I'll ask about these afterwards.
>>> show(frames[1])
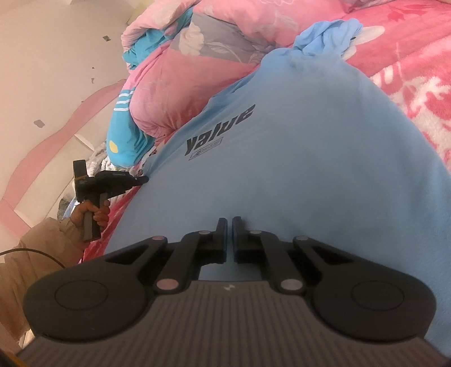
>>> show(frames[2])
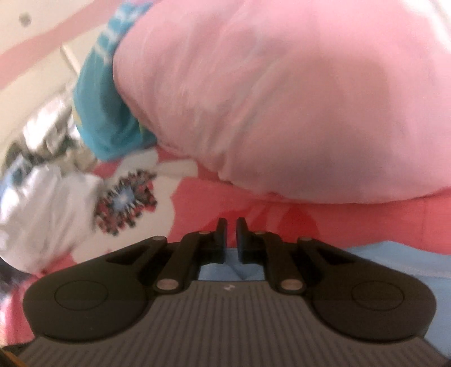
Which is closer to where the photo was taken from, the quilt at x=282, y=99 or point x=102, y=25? the quilt at x=282, y=99
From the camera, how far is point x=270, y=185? 166 mm
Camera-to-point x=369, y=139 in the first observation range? 108 mm
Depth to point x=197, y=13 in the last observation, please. 127 mm
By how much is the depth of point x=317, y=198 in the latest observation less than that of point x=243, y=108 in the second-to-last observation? 196 mm
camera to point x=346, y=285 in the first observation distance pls 51 mm
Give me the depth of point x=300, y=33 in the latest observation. 103 mm
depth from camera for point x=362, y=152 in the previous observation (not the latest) 107 mm
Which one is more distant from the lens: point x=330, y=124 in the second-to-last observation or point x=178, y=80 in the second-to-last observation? point x=178, y=80 in the second-to-last observation
